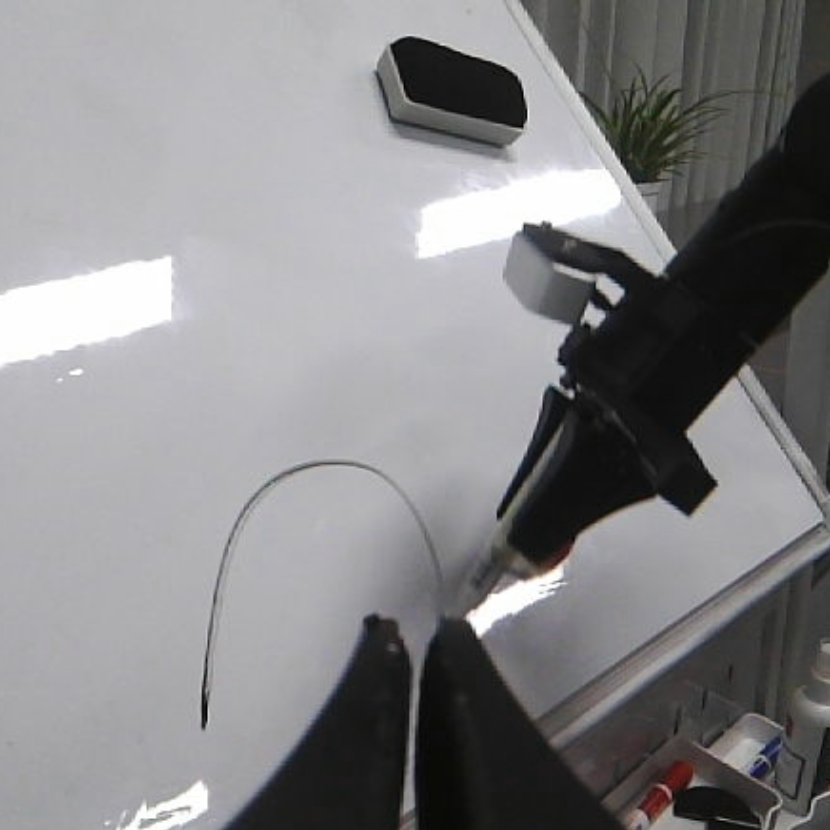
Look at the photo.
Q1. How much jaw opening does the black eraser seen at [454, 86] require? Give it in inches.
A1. Around 2.5 in across.

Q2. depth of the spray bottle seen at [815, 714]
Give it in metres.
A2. It's about 0.681 m away.

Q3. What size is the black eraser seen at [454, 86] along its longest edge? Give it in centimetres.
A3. Probably 11.5 cm.

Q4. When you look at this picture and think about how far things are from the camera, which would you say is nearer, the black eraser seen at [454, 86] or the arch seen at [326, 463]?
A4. The nearer one is the arch.

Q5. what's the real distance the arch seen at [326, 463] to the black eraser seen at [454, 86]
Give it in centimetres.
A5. Roughly 31.4 cm.

